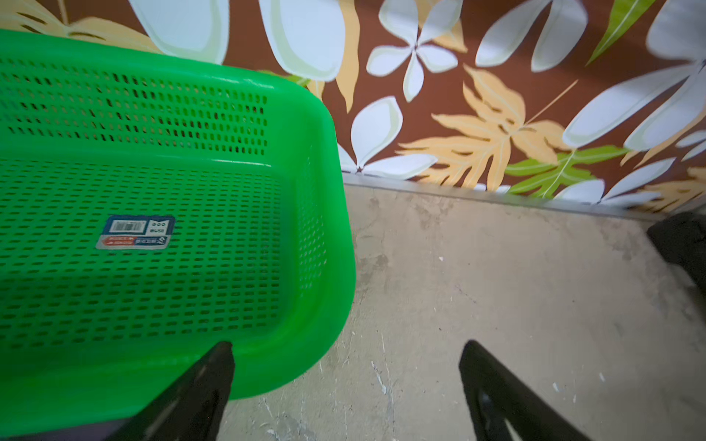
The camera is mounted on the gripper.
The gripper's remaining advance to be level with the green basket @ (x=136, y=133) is 215 millimeters.
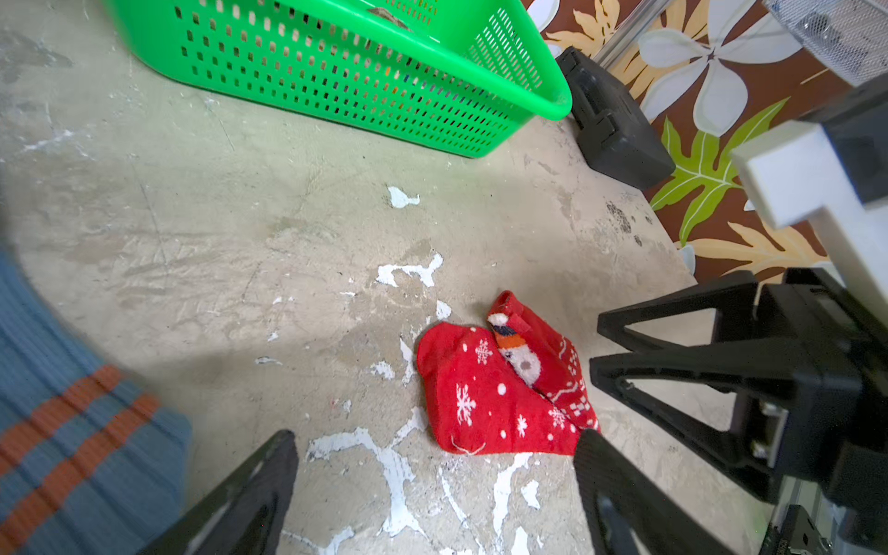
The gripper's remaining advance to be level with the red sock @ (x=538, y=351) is 116 millimeters.
